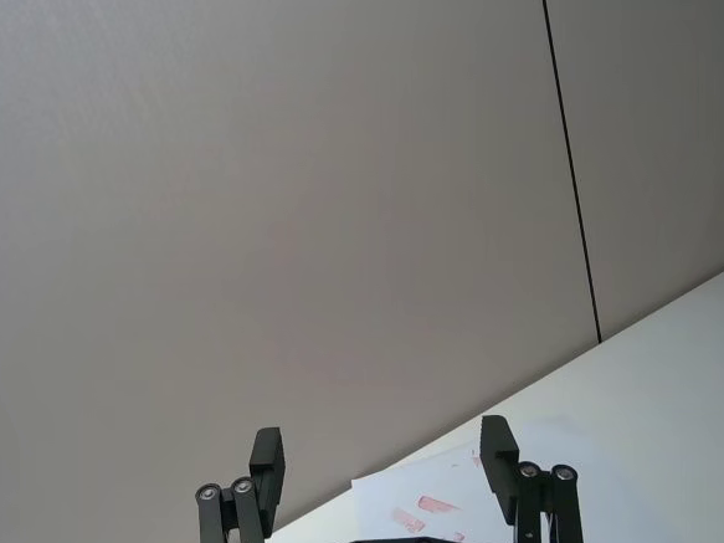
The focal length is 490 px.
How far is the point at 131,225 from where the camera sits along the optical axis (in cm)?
34.3

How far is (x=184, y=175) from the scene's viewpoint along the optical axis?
354mm

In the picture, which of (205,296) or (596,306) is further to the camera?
(596,306)

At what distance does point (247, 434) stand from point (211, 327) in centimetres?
10.0

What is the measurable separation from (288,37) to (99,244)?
0.676ft

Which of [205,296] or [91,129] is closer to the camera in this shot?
[91,129]

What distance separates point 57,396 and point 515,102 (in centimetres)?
46.8

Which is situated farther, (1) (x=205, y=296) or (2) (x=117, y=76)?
(1) (x=205, y=296)

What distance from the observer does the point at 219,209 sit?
36.9 centimetres

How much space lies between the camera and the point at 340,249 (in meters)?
0.419

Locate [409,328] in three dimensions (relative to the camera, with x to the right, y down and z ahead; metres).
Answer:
(0.045, 0.054, 0.465)

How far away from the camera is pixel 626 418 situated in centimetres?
39.2

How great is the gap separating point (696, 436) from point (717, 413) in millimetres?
34

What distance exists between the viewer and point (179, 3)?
33.6 centimetres

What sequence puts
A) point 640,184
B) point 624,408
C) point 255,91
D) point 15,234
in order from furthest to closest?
point 640,184
point 624,408
point 255,91
point 15,234

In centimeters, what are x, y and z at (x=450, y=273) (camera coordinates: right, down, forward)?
(8.5, 0.3, 47.7)

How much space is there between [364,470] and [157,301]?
0.253m

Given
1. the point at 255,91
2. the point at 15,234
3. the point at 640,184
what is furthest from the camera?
the point at 640,184

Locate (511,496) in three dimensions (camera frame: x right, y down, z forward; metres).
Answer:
(0.047, 0.071, 0.153)

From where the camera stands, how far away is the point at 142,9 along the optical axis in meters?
0.326

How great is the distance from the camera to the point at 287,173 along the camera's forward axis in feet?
1.273

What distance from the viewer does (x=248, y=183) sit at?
14.78 inches

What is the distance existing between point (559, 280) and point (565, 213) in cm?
7.4
